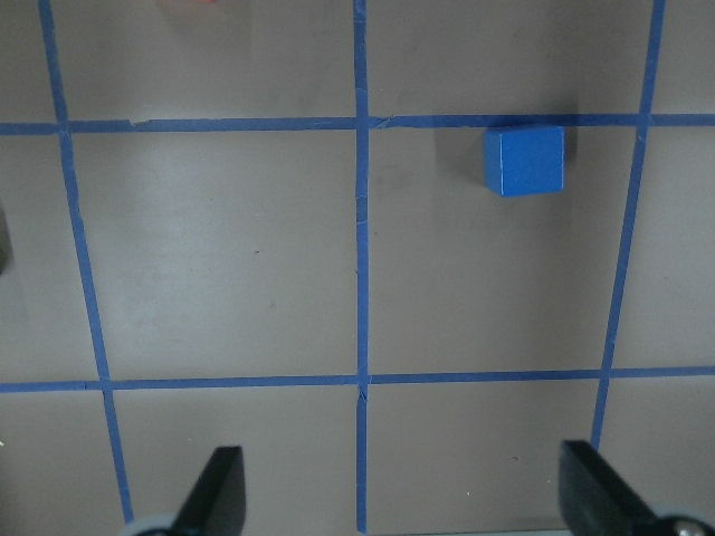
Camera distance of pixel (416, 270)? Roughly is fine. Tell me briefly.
Estimated at 47 cm.

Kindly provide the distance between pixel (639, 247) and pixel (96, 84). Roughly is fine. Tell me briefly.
I get 48 cm.

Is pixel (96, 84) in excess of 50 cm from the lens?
No.

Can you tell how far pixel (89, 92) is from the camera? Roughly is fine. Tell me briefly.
About 42 cm.

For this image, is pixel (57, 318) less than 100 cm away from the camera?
Yes.

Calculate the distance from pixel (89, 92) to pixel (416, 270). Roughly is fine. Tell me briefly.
Approximately 31 cm.

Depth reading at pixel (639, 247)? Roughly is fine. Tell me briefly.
47 cm or so.

